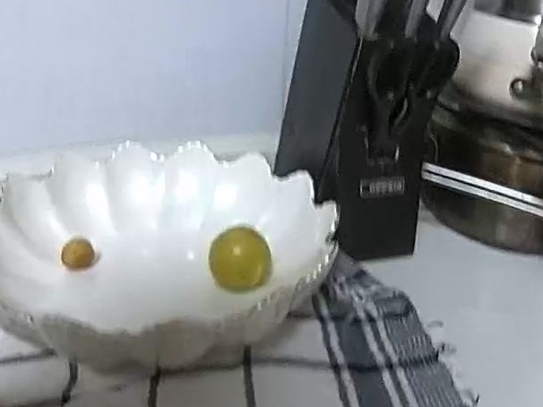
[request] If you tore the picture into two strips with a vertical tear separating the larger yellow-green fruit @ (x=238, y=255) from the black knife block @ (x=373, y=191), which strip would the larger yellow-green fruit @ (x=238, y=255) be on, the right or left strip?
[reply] left
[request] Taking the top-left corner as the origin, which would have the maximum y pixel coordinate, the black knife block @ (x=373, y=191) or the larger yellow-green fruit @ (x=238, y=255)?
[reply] the larger yellow-green fruit
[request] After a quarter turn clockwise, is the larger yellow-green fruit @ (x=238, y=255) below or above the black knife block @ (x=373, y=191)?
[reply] above
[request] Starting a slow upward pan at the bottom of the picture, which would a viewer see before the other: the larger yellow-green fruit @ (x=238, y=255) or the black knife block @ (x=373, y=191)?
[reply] the larger yellow-green fruit
